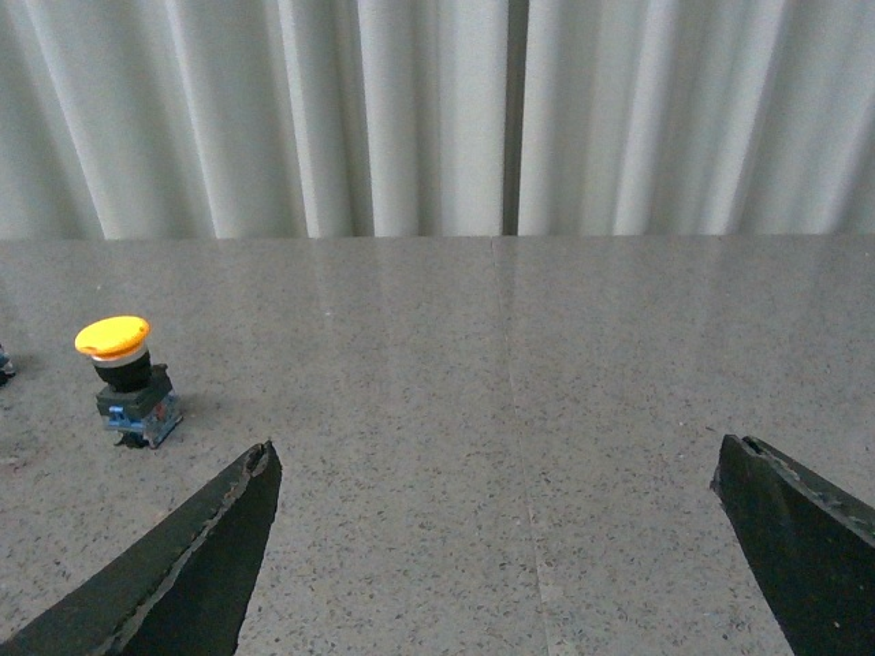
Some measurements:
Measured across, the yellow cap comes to 3.7 cm.
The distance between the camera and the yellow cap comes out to 30.8 cm.
